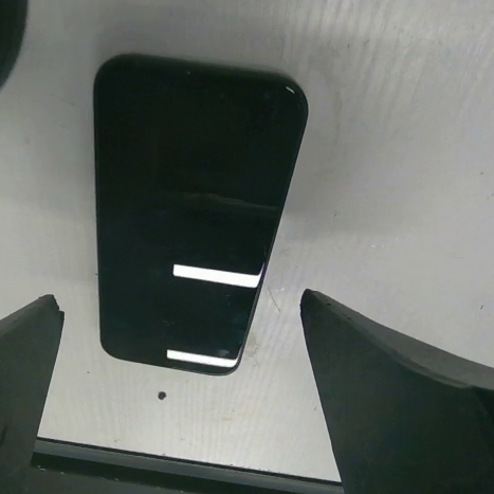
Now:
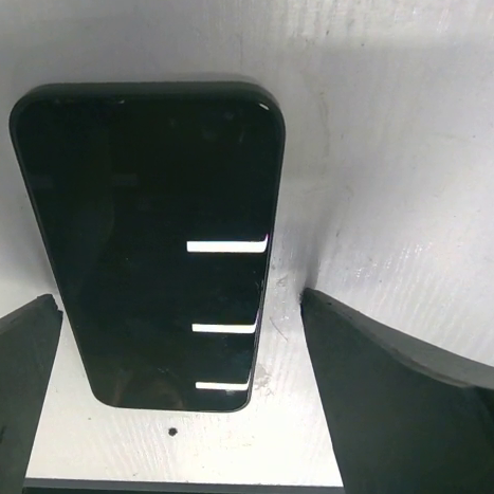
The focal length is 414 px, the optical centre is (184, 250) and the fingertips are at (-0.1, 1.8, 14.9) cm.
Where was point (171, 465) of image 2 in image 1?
[152, 434]
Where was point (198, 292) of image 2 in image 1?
[212, 247]
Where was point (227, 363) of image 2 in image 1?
[226, 323]
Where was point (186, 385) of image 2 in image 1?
[185, 345]
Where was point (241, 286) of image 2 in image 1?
[251, 247]
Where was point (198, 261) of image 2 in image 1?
[218, 219]
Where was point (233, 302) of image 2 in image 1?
[241, 260]
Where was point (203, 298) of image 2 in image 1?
[215, 253]
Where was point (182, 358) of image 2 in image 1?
[187, 309]
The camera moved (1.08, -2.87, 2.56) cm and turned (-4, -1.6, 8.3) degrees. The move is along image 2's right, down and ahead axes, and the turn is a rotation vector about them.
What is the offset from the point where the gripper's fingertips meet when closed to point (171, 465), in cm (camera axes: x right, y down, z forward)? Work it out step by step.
In image 1: (152, 434)
Lens distortion: small
Without the rotation = (152, 434) rotated by (4, 1.6, -8.3) degrees = (188, 402)
Shift in y = 402 - 465 = -63 px
Pixels from centre = 402 - 250 = 152 px
Depth = (focal length * move down - pixels from centre * move ahead) / shift = (414 * (-2.87) - 152 * 2.56) / (-63) = (-1188.18 - 389.12) / (-63) = -1577.3 / (-63) = 25.0 cm
Right of the camera: about -0.8 cm
Down from the camera: about 13.1 cm
From the fingertips = (right, down, depth) - fingertips = (-0.8, 13.1, 25.0) - (-0.1, 1.8, 14.9) = (-0.7, 11.3, 10.1) cm
Is that point where the fingertips would close? no
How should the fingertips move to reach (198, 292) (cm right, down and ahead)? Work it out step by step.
In image 1: (212, 247)
Lens distortion: small
Without the rotation = (212, 247) rotated by (4, 1.6, -8.3) degrees = (221, 213)
Shift in y = 213 - 292 = -79 px
Pixels from centre = 213 - 250 = -37 px
Depth = (focal length * move down - pixels from centre * move ahead) / shift = (414 * (-2.87) - (-37) * 2.56) / (-79) = (-1188.18 - (-94.72)) / (-79) = -1093.46 / (-79) = 13.8 cm
Right of the camera = (x - centre x) * depth / focal length = (198 - 184) * 13.8 / 414 = 0.5 cm
Down from the camera = (y - centre y) * depth / focal length = (292 - 250) * 13.8 / 414 = 1.4 cm
From the fingertips = (right, down, depth) - fingertips = (0.5, 1.4, 13.8) - (-0.1, 1.8, 14.9) = (0.6, -0.4, -1.1) cm
Is that point where the fingertips would close? maybe
